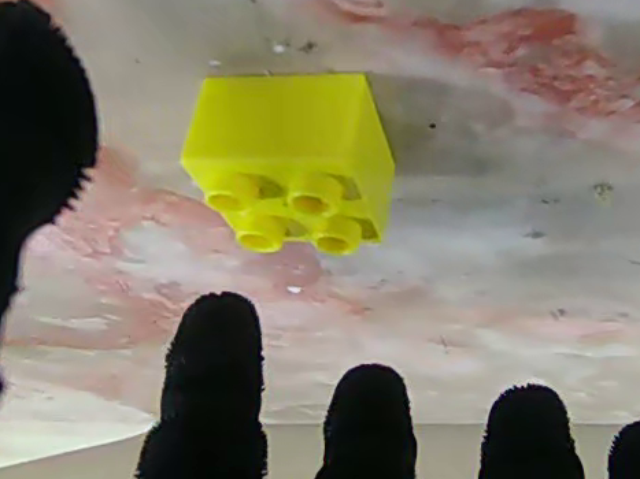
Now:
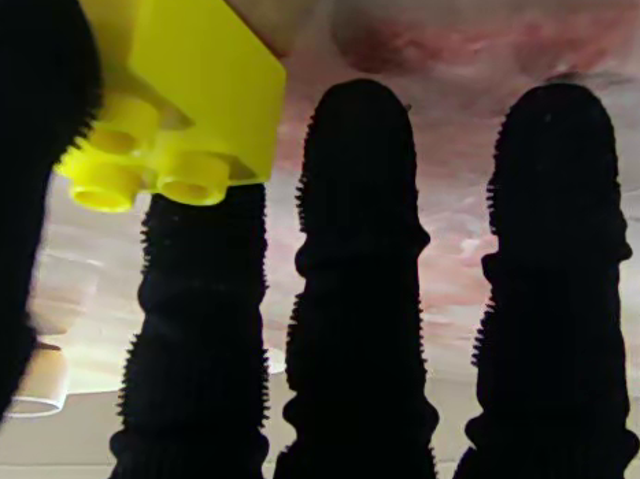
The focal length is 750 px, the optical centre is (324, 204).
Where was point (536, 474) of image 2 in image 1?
moved
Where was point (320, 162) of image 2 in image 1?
moved
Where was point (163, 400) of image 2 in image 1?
moved
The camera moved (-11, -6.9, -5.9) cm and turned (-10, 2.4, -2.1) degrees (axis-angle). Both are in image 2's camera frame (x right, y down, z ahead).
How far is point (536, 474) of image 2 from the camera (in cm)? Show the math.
Match in image 1: it moved, so can't triangulate
Depth ≈ 11.0 cm
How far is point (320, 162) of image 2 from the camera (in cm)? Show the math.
Match in image 1: it moved, so can't triangulate
Depth ≈ 11.9 cm
